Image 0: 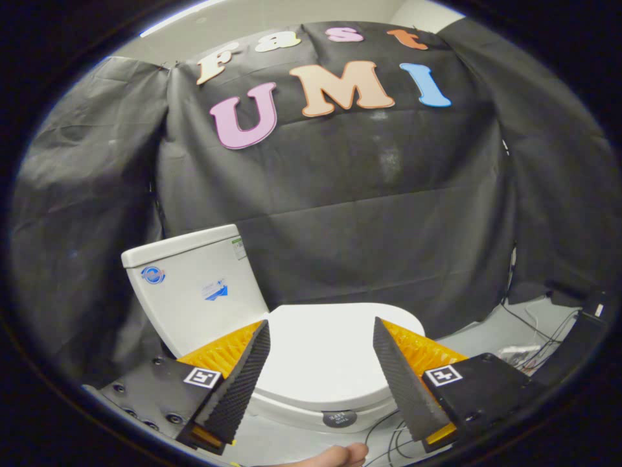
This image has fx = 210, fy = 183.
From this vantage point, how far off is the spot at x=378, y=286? 73.6 centimeters
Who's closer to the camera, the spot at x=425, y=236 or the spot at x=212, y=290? The spot at x=212, y=290
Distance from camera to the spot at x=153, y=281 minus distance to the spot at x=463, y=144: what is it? -28.9 centimeters
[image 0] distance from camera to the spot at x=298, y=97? 64.1 centimeters
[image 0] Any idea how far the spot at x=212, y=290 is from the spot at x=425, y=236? 72.2 centimeters
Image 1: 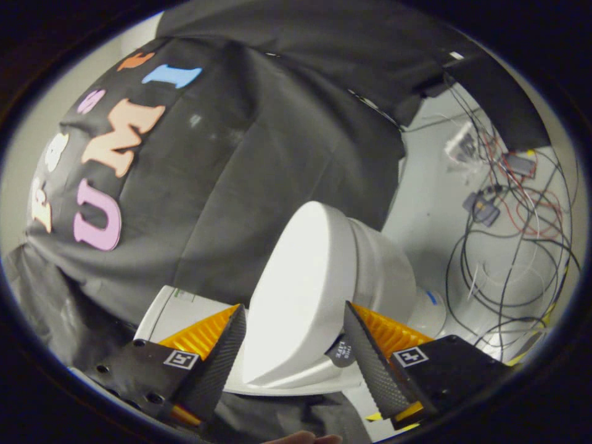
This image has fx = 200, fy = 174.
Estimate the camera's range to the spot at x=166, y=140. 60.2 centimeters
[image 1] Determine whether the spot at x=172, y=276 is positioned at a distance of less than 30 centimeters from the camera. No
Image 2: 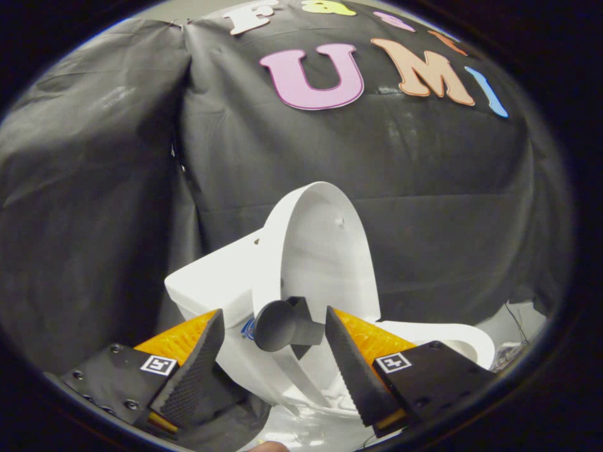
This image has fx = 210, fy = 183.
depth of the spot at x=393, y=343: 8.8 centimeters
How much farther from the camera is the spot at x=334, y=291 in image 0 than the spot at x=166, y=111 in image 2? 32.1 centimeters
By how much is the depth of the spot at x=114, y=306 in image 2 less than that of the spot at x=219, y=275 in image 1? 42.2 centimeters
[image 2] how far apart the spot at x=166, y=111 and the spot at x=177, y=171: 24.3 centimeters
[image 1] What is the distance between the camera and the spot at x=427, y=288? 46.3 centimeters
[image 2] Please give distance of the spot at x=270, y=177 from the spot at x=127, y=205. 40.1 centimeters
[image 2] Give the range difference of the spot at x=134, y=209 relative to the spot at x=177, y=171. -17.5 centimeters
